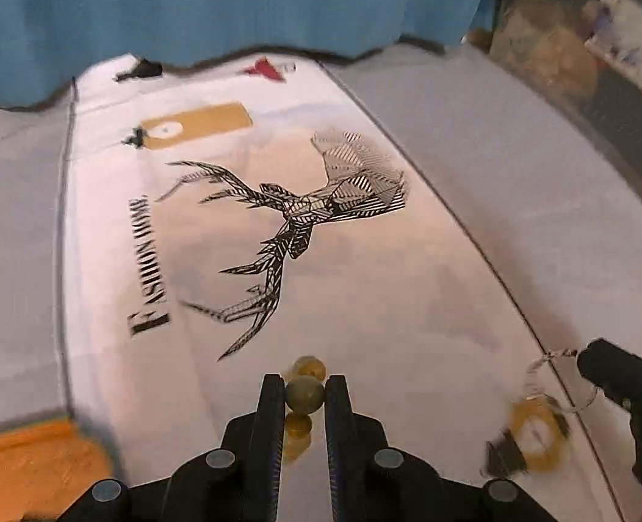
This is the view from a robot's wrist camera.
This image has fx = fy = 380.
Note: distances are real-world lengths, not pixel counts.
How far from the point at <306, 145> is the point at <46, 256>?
~24.9 cm

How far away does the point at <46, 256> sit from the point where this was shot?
~24.1 cm

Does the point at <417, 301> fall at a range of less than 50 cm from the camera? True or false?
true

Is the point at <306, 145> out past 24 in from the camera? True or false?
false

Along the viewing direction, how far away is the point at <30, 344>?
~19.8 cm

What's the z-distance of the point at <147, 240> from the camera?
~26.0 cm

